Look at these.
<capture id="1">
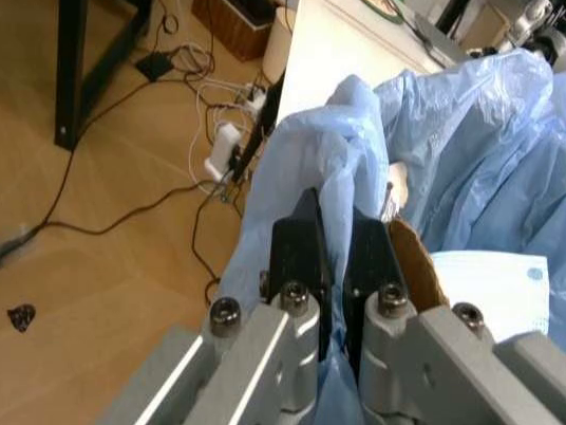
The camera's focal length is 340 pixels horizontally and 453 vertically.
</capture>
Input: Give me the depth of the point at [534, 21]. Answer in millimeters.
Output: 1041
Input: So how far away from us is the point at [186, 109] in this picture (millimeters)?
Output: 1499
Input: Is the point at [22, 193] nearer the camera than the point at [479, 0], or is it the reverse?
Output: point at [22, 193]
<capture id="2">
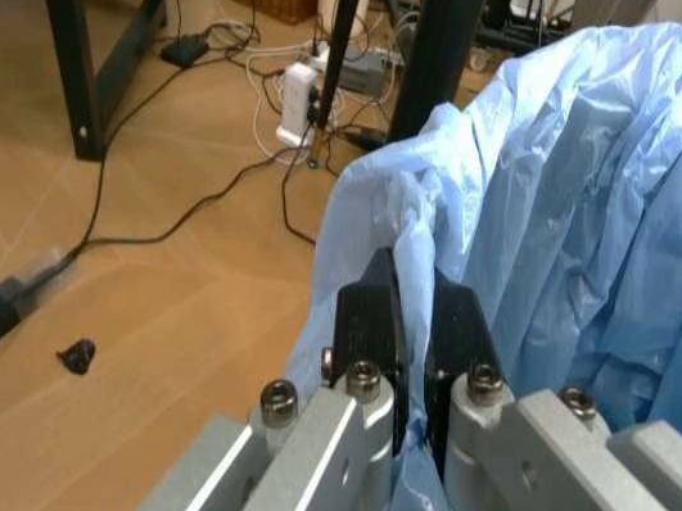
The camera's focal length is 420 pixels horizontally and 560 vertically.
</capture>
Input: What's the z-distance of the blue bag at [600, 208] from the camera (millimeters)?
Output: 161
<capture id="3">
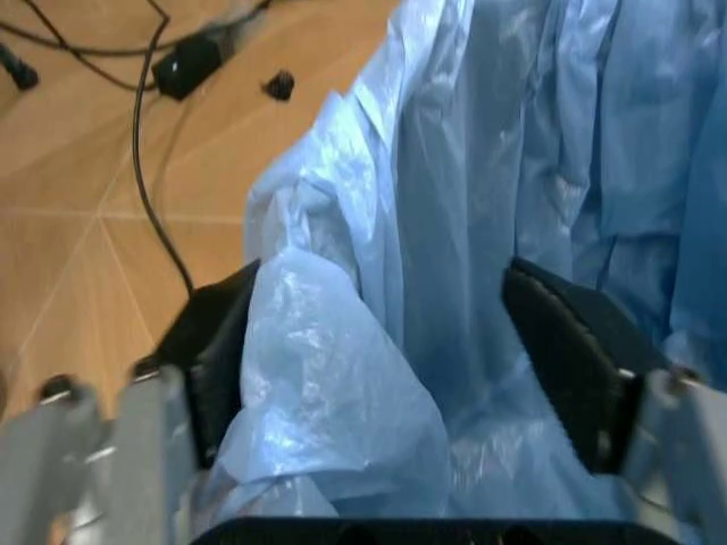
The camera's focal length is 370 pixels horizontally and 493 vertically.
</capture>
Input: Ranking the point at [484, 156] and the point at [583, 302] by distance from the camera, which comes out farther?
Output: point at [484, 156]
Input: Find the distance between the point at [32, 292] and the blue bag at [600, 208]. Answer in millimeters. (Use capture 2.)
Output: 875
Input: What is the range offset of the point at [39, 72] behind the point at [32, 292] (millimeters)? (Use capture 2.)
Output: 456
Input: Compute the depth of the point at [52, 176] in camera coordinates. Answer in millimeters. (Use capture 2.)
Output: 960
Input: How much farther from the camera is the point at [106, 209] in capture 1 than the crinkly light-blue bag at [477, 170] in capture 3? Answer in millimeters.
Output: 916
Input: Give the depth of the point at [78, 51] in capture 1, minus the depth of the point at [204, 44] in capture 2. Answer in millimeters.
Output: -512
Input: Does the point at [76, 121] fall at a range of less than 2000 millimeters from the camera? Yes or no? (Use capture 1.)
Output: yes
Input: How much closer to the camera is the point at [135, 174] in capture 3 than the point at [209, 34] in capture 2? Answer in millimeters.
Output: 1089
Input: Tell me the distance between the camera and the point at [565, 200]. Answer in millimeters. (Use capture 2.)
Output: 160
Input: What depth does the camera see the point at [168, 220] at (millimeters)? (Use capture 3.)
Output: 444
